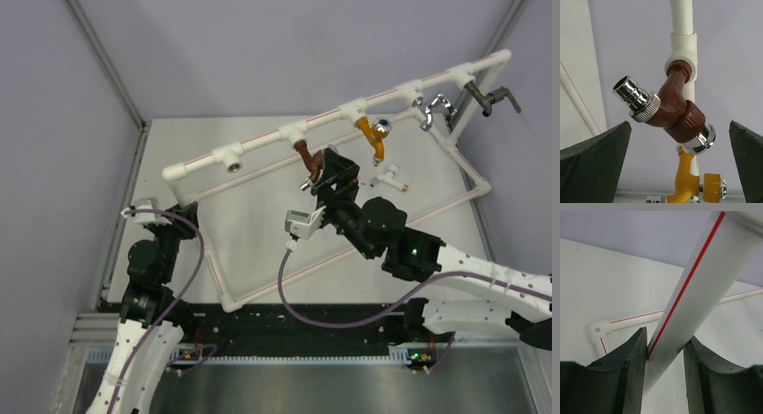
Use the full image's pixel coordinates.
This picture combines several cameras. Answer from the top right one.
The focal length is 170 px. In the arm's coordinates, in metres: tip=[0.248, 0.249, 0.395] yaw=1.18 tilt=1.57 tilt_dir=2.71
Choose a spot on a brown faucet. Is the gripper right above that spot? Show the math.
Brown faucet: at (673, 112)
Spot straight below the gripper: (679, 125)
Offset right in the image ≈ -0.024 m
Offset up in the image ≈ -0.002 m
Image right, in the arm's axes = (cos(yaw), sin(yaw)) = (cos(1.18), sin(1.18)) = (0.381, 0.925)
Image up, in the arm's axes = (-sin(yaw), cos(yaw)) = (-0.925, 0.381)
Move = offset right × image right + offset up × image up = -0.024 × (0.381, 0.925) + (-0.002) × (-0.925, 0.381) = (-0.007, -0.023) m
New position = tip + move = (0.248, 0.249) + (-0.007, -0.023) = (0.241, 0.226) m
Length of the move = √((-0.007)² + (-0.023)²) = 0.024 m
Lined up (within 0.02 m)? 0.024 ≥ 0.02, so no
